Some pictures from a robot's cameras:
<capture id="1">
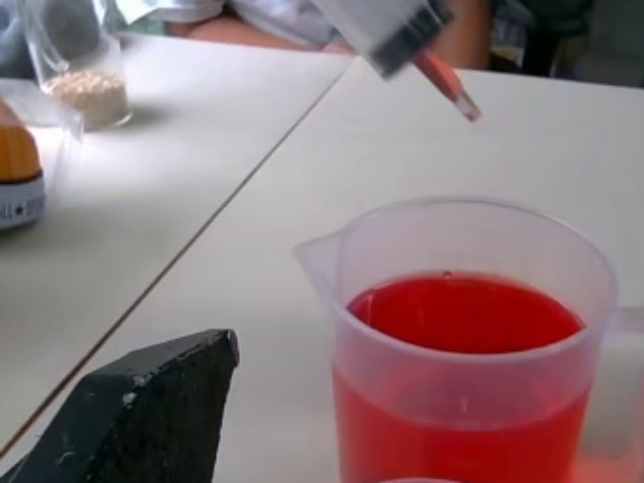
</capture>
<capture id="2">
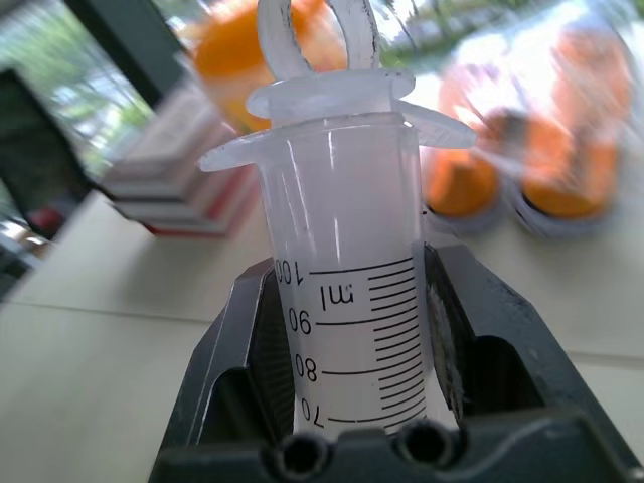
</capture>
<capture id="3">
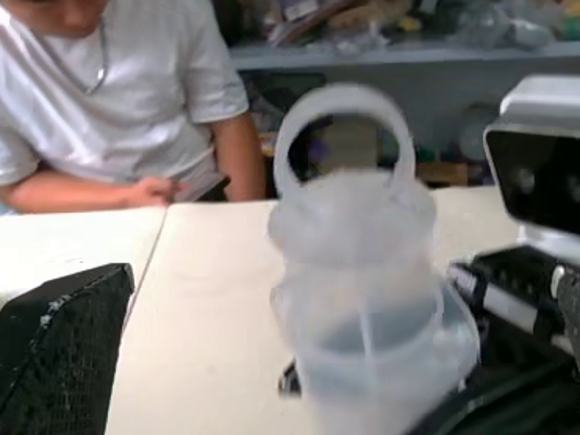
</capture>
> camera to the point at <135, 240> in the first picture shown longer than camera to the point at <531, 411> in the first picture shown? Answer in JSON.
{"value": true}
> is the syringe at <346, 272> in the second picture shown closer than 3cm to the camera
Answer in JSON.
{"value": false}
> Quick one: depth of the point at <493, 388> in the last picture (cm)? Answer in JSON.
{"value_cm": 16.6}
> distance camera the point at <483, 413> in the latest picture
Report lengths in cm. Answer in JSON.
{"value_cm": 16.1}
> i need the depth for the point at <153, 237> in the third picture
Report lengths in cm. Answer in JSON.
{"value_cm": 64.1}
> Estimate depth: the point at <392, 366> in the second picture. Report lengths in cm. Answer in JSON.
{"value_cm": 8.1}
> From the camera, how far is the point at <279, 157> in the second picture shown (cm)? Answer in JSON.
{"value_cm": 7.8}
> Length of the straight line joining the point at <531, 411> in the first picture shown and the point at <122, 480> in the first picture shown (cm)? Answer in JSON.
{"value_cm": 15.8}
